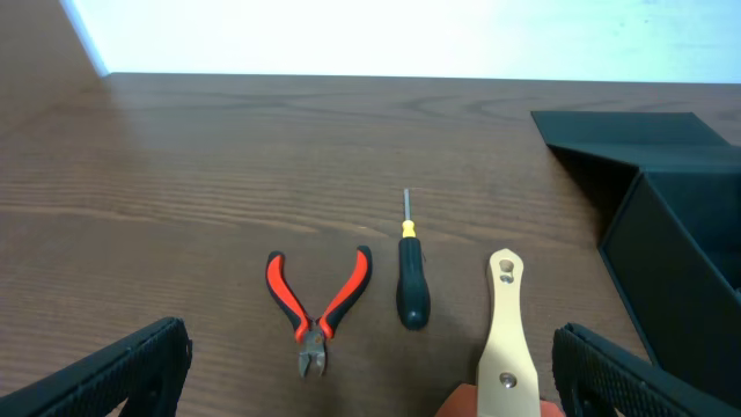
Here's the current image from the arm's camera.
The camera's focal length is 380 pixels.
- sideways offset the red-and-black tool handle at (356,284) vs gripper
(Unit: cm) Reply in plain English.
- The arm's lateral step to align the jaws with the red-and-black tool handle at (356,284) is 1.2 cm left.
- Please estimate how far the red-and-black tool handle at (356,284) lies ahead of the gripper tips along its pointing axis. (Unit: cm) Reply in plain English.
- The axial distance from the jaws to the red-and-black tool handle at (356,284) is 15.9 cm.
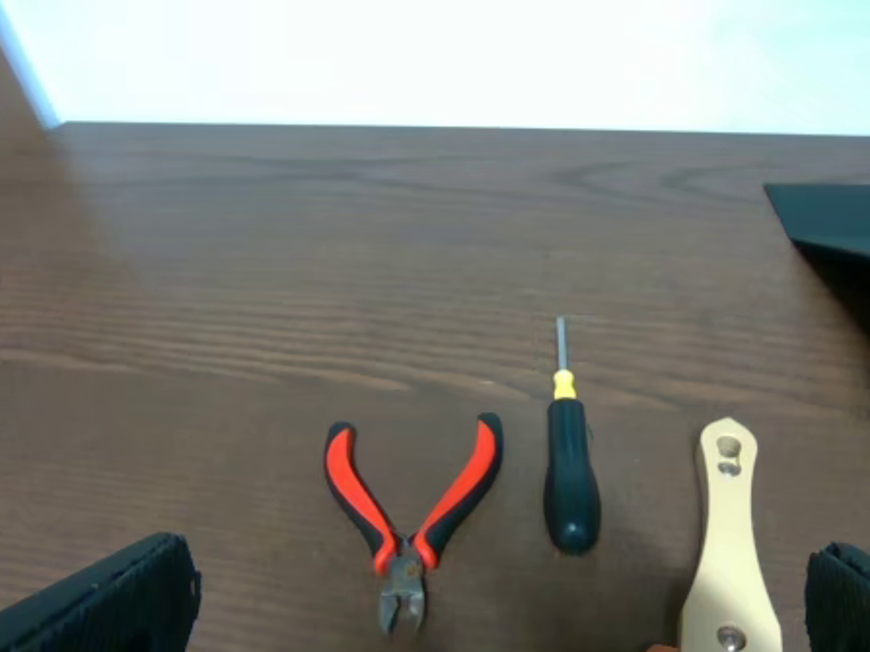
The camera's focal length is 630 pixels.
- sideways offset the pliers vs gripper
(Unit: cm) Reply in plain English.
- The arm's lateral step to align the jaws with the pliers is 3.9 cm left.
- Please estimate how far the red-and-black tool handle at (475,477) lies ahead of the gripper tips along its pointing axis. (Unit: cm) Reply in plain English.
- The axial distance from the jaws to the red-and-black tool handle at (475,477) is 15.9 cm.
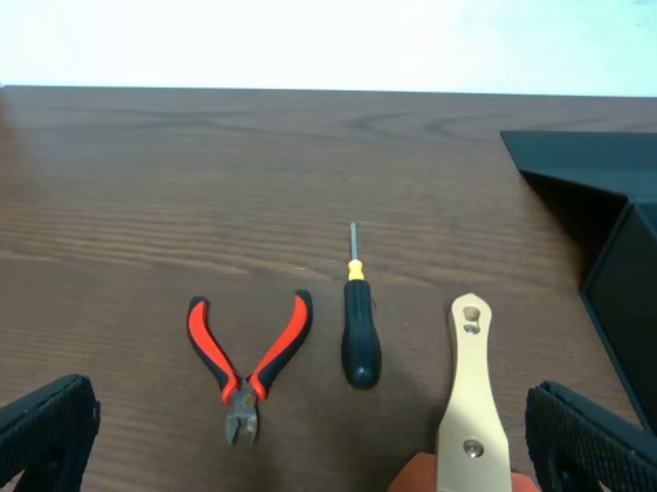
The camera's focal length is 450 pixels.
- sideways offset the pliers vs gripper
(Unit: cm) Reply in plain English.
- The arm's lateral step to align the jaws with the pliers is 4.0 cm left.
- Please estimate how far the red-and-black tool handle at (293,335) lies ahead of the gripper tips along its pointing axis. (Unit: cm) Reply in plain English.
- The axial distance from the jaws to the red-and-black tool handle at (293,335) is 15.8 cm.
